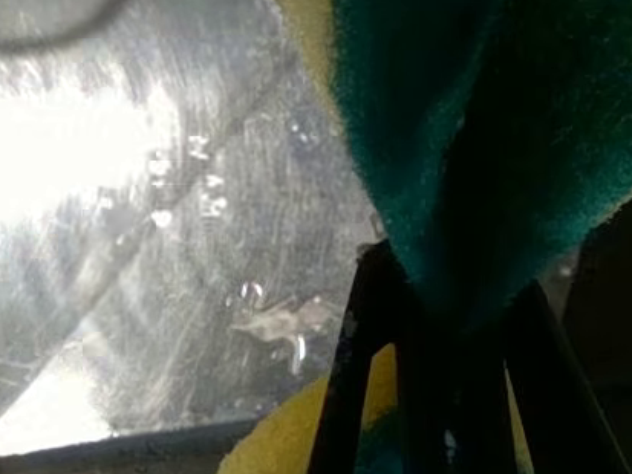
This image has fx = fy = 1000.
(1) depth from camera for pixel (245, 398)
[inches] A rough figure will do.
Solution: approximately 22 inches
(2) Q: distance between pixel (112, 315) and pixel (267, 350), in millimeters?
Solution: approximately 90 millimeters
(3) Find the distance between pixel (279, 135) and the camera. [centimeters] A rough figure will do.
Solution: approximately 54 centimeters
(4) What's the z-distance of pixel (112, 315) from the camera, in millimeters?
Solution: approximately 527 millimeters
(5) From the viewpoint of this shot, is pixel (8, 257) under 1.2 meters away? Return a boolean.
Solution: true
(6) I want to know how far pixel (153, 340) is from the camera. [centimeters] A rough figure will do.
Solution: approximately 54 centimeters
